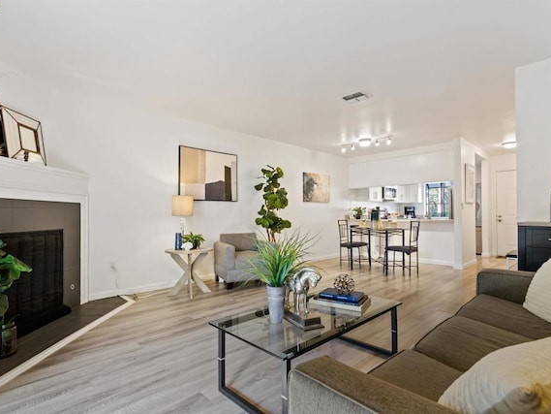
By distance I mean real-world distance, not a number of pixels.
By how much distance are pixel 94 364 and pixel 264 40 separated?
2800 millimetres

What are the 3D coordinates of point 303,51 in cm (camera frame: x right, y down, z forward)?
(24, -137, 262)

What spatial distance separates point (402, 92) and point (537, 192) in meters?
1.70

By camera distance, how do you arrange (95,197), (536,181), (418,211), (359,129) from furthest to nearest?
(418,211)
(359,129)
(95,197)
(536,181)

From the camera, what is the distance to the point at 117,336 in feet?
8.27

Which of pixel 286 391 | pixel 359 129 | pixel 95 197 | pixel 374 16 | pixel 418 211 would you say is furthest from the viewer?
pixel 418 211

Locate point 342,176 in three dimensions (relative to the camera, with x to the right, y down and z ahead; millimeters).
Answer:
(1665, -752, 7448)

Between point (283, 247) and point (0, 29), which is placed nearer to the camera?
point (283, 247)

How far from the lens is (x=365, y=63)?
9.32ft

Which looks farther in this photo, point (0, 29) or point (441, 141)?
point (441, 141)

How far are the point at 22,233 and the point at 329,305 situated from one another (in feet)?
9.26

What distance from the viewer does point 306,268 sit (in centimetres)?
185

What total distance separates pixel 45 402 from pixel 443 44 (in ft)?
12.5

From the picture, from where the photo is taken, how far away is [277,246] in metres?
1.86

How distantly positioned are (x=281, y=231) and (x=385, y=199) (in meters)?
3.13

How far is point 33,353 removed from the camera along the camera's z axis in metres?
2.12

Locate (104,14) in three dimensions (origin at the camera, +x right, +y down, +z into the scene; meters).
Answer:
(-1.23, -1.38, 2.06)

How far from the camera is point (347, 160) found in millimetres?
7558

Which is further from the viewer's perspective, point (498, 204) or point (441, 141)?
point (498, 204)

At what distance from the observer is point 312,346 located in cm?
155

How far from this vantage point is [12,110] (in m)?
2.80

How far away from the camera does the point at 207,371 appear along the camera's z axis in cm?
200

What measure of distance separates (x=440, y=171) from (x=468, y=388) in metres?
6.16
